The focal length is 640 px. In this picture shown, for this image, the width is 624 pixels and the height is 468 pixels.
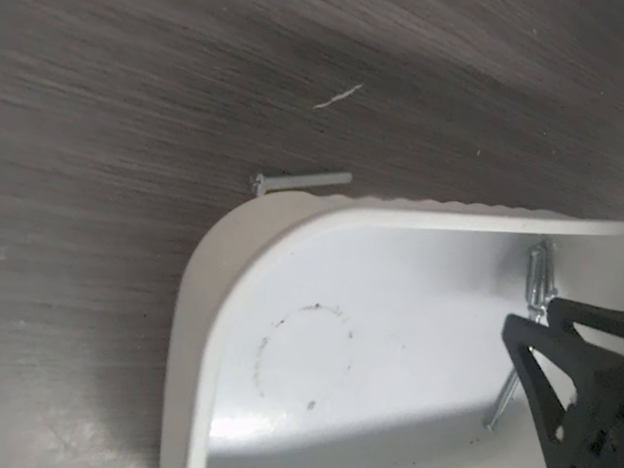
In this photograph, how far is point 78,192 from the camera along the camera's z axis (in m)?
0.226

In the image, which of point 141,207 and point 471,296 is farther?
point 471,296

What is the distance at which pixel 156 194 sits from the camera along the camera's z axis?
0.237 metres

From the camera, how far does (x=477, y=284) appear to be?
322mm

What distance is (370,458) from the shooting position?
32.0 cm

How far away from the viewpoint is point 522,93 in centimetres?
30.4

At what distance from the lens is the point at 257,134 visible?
0.248 metres

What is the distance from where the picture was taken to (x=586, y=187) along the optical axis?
348 mm

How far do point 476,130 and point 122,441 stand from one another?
0.196 meters

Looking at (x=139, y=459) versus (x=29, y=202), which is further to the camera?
(x=139, y=459)

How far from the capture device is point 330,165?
0.872 feet

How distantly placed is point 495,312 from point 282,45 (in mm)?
177

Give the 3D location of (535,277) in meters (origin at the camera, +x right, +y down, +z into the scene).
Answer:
(0.126, 0.022, 0.338)

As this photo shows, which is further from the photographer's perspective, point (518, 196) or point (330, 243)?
point (518, 196)

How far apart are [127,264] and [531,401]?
0.177 metres

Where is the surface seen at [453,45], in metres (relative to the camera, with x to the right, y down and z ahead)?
(0.064, -0.079, 0.279)

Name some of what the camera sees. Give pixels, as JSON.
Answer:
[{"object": "lone screw", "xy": [300, 181]}]

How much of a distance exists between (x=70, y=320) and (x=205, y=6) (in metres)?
0.110
